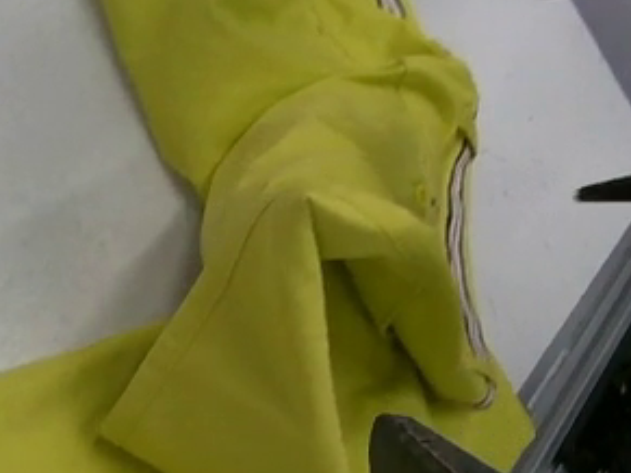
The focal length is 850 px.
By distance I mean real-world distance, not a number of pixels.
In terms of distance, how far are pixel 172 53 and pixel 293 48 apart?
0.08 meters

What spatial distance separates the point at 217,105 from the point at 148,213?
0.225 ft

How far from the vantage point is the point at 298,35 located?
0.50 m

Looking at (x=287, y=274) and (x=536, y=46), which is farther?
(x=536, y=46)

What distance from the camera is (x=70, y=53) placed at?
43.7 centimetres

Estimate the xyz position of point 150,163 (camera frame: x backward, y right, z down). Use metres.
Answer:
(-0.451, -0.087, -0.039)

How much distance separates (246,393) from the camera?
0.35 meters

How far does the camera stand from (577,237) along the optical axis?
70.6 cm

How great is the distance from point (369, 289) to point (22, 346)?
0.566 ft

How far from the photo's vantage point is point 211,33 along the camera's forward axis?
0.45 m

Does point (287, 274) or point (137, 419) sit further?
point (137, 419)

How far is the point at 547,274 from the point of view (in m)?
0.67

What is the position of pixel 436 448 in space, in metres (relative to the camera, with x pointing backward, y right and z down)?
(-0.124, 0.017, 0.030)

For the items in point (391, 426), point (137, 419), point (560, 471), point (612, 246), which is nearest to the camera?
point (391, 426)

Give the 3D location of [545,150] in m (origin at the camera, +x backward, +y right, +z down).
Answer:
(-0.708, 0.174, -0.064)

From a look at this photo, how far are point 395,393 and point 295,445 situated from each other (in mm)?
132

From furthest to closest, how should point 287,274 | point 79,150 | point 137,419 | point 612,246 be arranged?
1. point 612,246
2. point 79,150
3. point 137,419
4. point 287,274

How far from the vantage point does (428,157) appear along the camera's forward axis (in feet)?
1.68

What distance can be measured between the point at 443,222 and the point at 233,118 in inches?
6.15

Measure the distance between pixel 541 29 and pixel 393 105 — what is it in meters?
0.31

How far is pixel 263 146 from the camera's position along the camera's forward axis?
41.5 cm

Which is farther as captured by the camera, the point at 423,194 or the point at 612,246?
the point at 612,246

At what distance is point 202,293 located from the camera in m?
0.34
